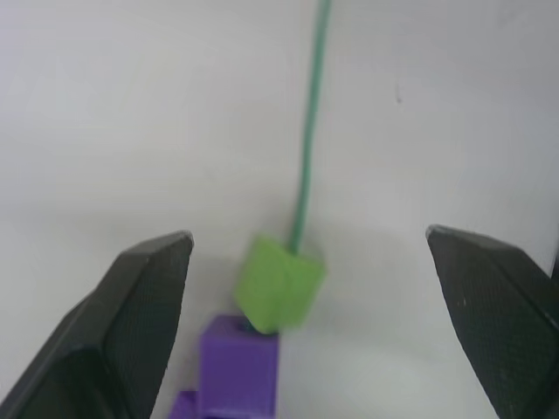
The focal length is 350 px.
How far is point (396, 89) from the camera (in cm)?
12.8
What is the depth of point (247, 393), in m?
0.107
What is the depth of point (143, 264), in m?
0.071
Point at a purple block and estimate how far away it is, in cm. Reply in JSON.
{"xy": [245, 374], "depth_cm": 10.7}
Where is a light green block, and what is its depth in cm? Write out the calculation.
Location: (280, 281)
Edge pixels: (255, 328), (291, 254)
Size in the image = sqrt((291 - 255)^2 + (328 - 254)^2) = 82 px
Actual size: about 2.7 cm
Distance = focal length * actual size / size in the image = 350 * 2.7 / 82 = 11.5 cm
